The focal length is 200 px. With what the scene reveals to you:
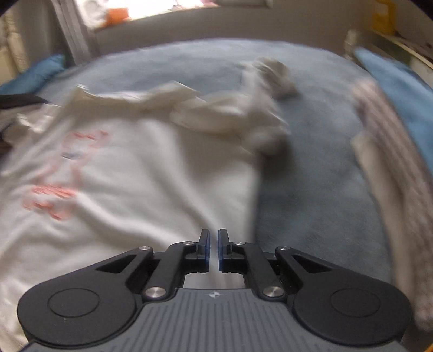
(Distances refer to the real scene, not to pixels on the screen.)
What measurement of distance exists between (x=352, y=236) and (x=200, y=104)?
0.230m

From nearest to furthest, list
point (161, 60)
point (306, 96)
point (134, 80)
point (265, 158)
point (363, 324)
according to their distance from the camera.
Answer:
point (363, 324) < point (265, 158) < point (306, 96) < point (134, 80) < point (161, 60)

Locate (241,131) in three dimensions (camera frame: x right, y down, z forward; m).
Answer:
(0.032, -0.066, 0.235)

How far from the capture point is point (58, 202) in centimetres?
21.3

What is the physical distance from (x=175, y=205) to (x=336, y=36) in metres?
1.414

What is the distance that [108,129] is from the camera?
0.976 feet

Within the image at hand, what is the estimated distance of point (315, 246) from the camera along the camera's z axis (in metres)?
0.166

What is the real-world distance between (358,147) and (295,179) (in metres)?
0.113

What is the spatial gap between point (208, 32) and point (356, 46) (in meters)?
0.934

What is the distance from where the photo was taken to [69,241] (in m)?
0.179

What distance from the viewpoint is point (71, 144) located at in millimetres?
290

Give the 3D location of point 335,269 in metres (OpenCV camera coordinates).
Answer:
(0.047, 0.032, 0.064)

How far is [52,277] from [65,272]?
0.025 metres

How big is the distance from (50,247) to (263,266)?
23.9 centimetres

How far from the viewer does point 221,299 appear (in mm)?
56

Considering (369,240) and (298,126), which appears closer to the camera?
(369,240)

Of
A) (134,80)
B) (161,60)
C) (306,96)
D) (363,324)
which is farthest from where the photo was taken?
(161,60)

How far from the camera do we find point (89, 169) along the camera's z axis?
243mm

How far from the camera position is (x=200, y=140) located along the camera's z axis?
250 millimetres

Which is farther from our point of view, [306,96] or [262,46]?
[262,46]

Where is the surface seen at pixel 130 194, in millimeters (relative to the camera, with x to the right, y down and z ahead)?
(-92, 8, 209)

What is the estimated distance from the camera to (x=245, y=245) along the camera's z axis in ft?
0.323
